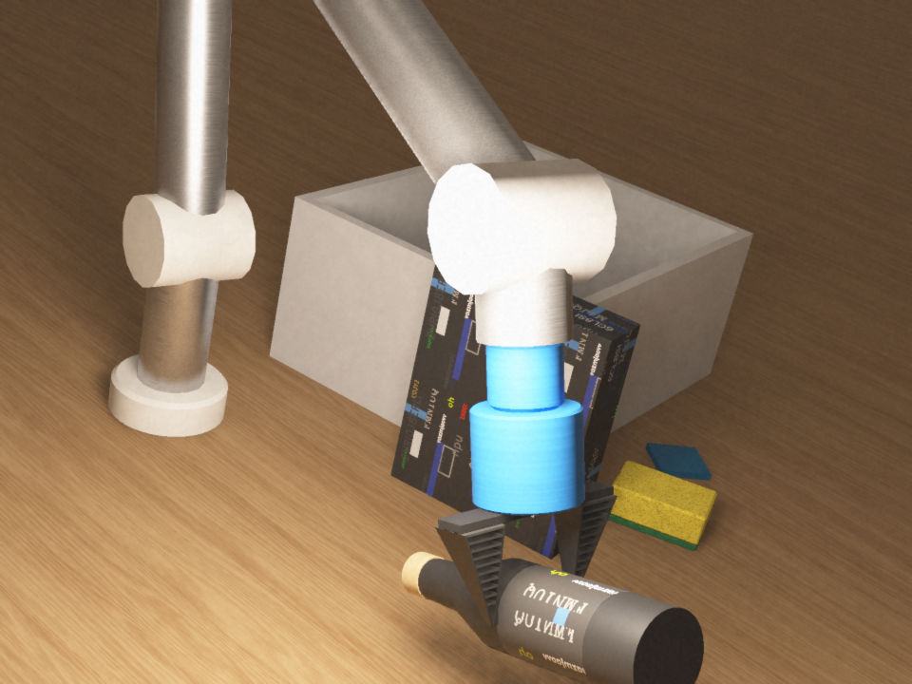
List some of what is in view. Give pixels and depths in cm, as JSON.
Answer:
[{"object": "bottle", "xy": [570, 623], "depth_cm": 83.7}, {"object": "sponge", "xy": [661, 505], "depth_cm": 124.1}]

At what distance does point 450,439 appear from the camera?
47.70 inches

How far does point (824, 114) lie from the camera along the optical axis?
2830 mm

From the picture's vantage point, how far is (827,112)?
112.25 inches

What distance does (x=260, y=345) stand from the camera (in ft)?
4.709

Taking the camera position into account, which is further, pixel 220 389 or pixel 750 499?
pixel 750 499

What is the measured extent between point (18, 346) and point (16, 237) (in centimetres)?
25.4

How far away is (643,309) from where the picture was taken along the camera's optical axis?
135.5cm

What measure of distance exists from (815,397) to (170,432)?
739 millimetres

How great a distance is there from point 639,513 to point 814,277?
808 millimetres

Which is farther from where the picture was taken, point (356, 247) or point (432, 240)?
point (356, 247)

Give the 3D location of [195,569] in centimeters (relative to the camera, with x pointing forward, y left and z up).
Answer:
(107.9, 19.7, -17.2)

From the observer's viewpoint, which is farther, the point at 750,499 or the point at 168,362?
the point at 750,499

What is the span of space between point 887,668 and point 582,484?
415mm

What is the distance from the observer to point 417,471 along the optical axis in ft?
4.070

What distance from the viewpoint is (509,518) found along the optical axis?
2.854 feet

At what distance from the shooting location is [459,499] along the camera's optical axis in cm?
122.4

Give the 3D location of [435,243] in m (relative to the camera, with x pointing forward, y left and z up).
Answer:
(0.869, 0.012, 0.060)
